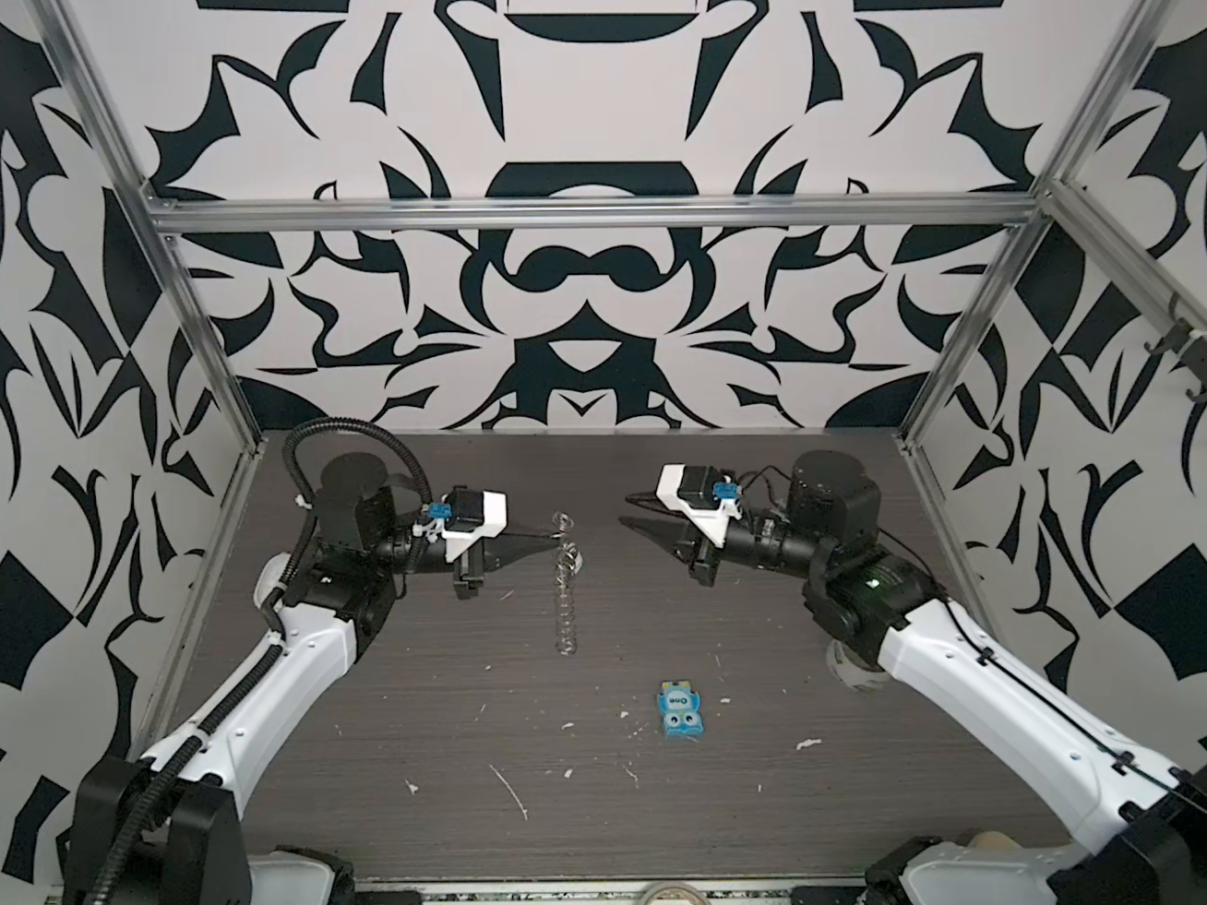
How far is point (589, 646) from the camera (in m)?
0.972
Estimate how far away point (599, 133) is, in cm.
88.7
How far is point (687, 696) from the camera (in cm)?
91.0
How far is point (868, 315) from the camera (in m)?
1.091
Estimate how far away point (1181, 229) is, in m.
0.747
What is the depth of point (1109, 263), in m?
0.806
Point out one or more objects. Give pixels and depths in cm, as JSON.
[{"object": "blue owl eraser", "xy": [682, 708], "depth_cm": 89.9}]
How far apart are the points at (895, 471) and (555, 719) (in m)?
0.753
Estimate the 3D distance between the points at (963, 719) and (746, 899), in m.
0.404
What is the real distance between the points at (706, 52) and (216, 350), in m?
0.824
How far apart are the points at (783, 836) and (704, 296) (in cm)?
75.4
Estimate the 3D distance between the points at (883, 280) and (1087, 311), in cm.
26.4
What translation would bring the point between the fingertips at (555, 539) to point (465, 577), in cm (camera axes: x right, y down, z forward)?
-8.3, 3.3, -5.1
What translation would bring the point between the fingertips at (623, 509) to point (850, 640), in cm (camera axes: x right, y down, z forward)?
17.0, 10.5, -13.3
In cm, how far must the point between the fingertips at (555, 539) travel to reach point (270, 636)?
27.4
